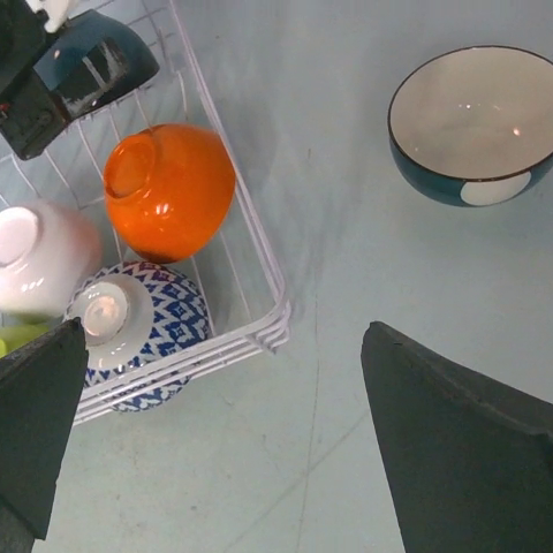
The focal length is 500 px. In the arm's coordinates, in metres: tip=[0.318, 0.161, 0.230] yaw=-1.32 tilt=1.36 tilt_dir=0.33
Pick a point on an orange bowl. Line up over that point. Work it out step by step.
Orange bowl: pixel (171, 177)
Going straight down, the gripper lands at: (333, 436)
Error right in the picture: about -0.085 m
Error up in the picture: about 0.168 m
Picture right, in the arm's axes = (cos(yaw), sin(yaw)) = (cos(-1.32), sin(-1.32)) = (0.248, -0.969)
Picture up, in the arm's axes = (-sin(yaw), cos(yaw)) = (0.969, 0.248)
Move = error right * picture right + error up * picture up = -0.085 * (0.248, -0.969) + 0.168 * (0.969, 0.248) = (0.142, 0.124) m
Goal = tip + move = (0.318, 0.161) + (0.142, 0.124) = (0.460, 0.285) m
Length of the move = sqrt(0.142^2 + 0.124^2) = 0.189 m
Already lined up (within 0.02 m)? 0.189 >= 0.02, so no
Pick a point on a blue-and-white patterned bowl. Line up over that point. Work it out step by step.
Blue-and-white patterned bowl: pixel (139, 304)
Going straight down, the gripper lands at: (333, 436)
Error right in the picture: about -0.112 m
Error up in the picture: about 0.081 m
Picture right, in the arm's axes = (cos(yaw), sin(yaw)) = (cos(-1.32), sin(-1.32)) = (0.248, -0.969)
Picture up, in the arm's axes = (-sin(yaw), cos(yaw)) = (0.969, 0.248)
Move = error right * picture right + error up * picture up = -0.112 * (0.248, -0.969) + 0.081 * (0.969, 0.248) = (0.051, 0.129) m
Goal = tip + move = (0.318, 0.161) + (0.051, 0.129) = (0.369, 0.290) m
Length of the move = sqrt(0.051^2 + 0.129^2) = 0.139 m
Already lined up (within 0.02 m)? 0.139 >= 0.02, so no
